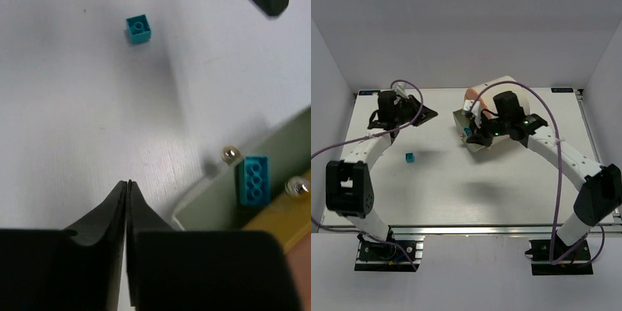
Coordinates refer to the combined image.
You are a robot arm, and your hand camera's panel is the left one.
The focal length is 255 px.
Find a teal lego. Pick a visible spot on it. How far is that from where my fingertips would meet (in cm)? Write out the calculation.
Where the fingertips would meet: at (127, 187), depth: about 14.9 cm
Teal lego: at (254, 180), depth: about 28.2 cm
Forward = object depth - fingertip depth = 28.2 - 14.9 = 13.3 cm
Right of the fingertips: about 13.6 cm
Down from the fingertips: about 0.7 cm
Total distance = sqrt(forward^2 + right^2 + down^2) = sqrt(13.3^2 + 13.6^2 + 0.7^2) = 19.0 cm
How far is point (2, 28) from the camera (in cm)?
40.0
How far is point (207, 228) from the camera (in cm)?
27.4
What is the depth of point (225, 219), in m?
0.279
